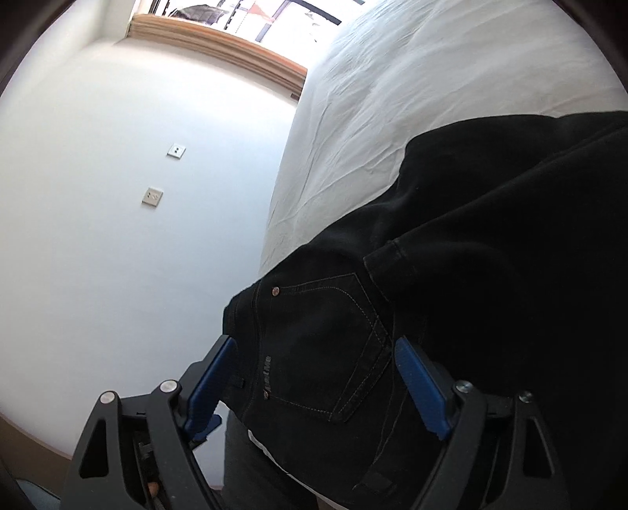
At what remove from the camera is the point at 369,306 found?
0.148 m

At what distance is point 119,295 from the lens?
767 millimetres

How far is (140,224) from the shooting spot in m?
0.873

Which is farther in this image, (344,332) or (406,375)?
(344,332)

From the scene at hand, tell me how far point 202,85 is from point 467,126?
1798mm

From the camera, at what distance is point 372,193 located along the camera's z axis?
0.635ft

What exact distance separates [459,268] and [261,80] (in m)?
2.117

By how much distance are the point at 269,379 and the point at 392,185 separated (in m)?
0.197

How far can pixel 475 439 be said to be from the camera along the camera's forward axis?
0.137 feet

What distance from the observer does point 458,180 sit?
115 millimetres

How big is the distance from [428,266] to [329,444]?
0.129 m

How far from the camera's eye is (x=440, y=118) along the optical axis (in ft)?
0.503

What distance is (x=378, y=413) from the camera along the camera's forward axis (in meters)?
0.119

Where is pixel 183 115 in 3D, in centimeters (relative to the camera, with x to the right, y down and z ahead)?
(-76.5, -92.3, 106.8)

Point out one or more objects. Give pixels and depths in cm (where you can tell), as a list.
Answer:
- window (251,23)
- pants (490,274): 8.9 cm

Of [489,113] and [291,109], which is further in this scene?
[291,109]

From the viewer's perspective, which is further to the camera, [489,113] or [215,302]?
[215,302]

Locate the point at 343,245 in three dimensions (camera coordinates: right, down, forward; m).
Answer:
(0.023, -0.020, 0.179)
